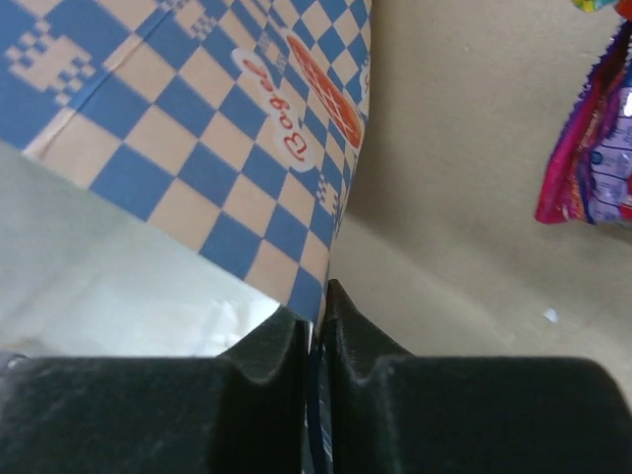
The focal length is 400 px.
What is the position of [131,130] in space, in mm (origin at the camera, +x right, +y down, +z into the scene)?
(-39, -22, 84)

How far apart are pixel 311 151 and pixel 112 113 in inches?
2.50

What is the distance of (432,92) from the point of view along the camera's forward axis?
7.94 inches

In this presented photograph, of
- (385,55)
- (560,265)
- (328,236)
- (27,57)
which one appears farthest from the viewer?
(385,55)

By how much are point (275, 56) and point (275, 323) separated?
8.5 centimetres

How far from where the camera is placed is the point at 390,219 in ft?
0.76

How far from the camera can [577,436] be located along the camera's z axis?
30mm

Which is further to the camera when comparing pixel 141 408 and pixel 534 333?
pixel 534 333

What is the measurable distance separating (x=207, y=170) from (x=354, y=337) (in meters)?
0.05

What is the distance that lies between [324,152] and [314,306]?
2.16 inches

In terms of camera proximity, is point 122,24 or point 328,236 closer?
point 122,24

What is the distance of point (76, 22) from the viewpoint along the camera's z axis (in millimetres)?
81

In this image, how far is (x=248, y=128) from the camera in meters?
0.11

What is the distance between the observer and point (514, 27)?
0.17 m

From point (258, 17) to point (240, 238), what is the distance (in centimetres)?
7.7

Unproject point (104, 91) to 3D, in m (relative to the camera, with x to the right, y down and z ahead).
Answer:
(-0.043, -0.030, 0.082)

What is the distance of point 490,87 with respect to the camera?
0.18 m

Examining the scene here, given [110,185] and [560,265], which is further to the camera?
[560,265]

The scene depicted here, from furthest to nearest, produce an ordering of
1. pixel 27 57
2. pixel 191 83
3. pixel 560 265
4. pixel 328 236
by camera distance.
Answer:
pixel 560 265, pixel 328 236, pixel 191 83, pixel 27 57

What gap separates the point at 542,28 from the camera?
159 millimetres

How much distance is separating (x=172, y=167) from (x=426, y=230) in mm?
154

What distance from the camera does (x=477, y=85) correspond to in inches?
7.20

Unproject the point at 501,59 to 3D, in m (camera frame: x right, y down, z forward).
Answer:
(0.081, -0.077, 0.173)
